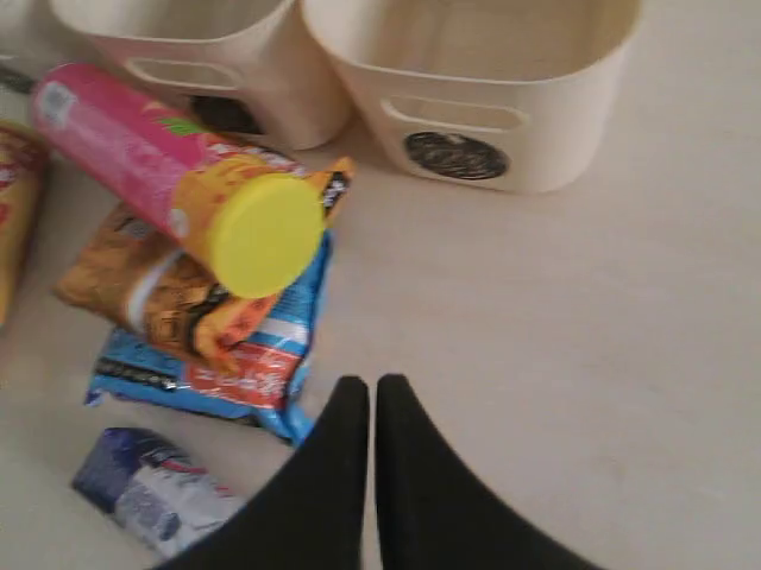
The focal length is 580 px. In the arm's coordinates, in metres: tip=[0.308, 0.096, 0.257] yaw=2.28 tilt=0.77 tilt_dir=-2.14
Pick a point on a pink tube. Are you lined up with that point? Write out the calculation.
Pink tube: pixel (168, 177)
Going straight down, the gripper lands at: (483, 465)
Error right in the image ≈ -0.142 m
Error up in the image ≈ 0.137 m
Image right, in the arm's axes = (cos(yaw), sin(yaw)) = (cos(2.28), sin(2.28)) = (-0.651, 0.759)
Image up, in the arm's axes = (-sin(yaw), cos(yaw)) = (-0.759, -0.651)
Move = error right × image right + error up × image up = -0.142 × (-0.651, 0.759) + 0.137 × (-0.759, -0.651) = (-0.012, -0.197) m
Target = tip + move = (0.308, 0.096) + (-0.012, -0.197) = (0.296, -0.101) m
Distance to move = √((-0.012)² + (-0.197)²) = 0.197 m
Lined up (within 0.02 m)? 0.197 ≥ 0.02, so no
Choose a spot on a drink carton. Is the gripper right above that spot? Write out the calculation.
Drink carton: pixel (155, 493)
Going straight down, the gripper lands at: (483, 465)
Error right in the image ≈ -0.188 m
Error up in the image ≈ -0.016 m
Image right, in the arm's axes = (cos(yaw), sin(yaw)) = (cos(2.28), sin(2.28)) = (-0.651, 0.759)
Image up, in the arm's axes = (-sin(yaw), cos(yaw)) = (-0.759, -0.651)
Move = error right × image right + error up × image up = -0.188 × (-0.651, 0.759) + (-0.016) × (-0.759, -0.651) = (0.135, -0.132) m
Target = tip + move = (0.308, 0.096) + (0.135, -0.132) = (0.443, -0.036) m
Distance to move = √(0.135² + (-0.132)²) = 0.189 m
Lined up (within 0.02 m)? 0.189 ≥ 0.02, so no
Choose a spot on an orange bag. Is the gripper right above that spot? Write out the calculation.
Orange bag: pixel (131, 278)
Going straight down, the gripper lands at: (483, 465)
Error right in the image ≈ -0.194 m
Error up in the image ≈ 0.103 m
Image right, in the arm's axes = (cos(yaw), sin(yaw)) = (cos(2.28), sin(2.28)) = (-0.651, 0.759)
Image up, in the arm's axes = (-sin(yaw), cos(yaw)) = (-0.759, -0.651)
Move = error right × image right + error up × image up = -0.194 × (-0.651, 0.759) + 0.103 × (-0.759, -0.651) = (0.048, -0.214) m
Target = tip + move = (0.308, 0.096) + (0.048, -0.214) = (0.356, -0.118) m
Distance to move = √(0.048² + (-0.214)²) = 0.219 m
Lined up (within 0.02 m)? 0.219 ≥ 0.02, so no
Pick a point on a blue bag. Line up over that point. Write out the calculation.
Blue bag: pixel (257, 368)
Going straight down, the gripper lands at: (483, 465)
Error right in the image ≈ -0.128 m
Error up in the image ≈ 0.053 m
Image right, in the arm's axes = (cos(yaw), sin(yaw)) = (cos(2.28), sin(2.28)) = (-0.651, 0.759)
Image up, in the arm's axes = (-sin(yaw), cos(yaw)) = (-0.759, -0.651)
Move = error right × image right + error up × image up = -0.128 × (-0.651, 0.759) + 0.053 × (-0.759, -0.651) = (0.043, -0.132) m
Target = tip + move = (0.308, 0.096) + (0.043, -0.132) = (0.351, -0.036) m
Distance to move = √(0.043² + (-0.132)²) = 0.139 m
Lined up before moving (within 0.02 m)? 0.139 ≥ 0.02, so no
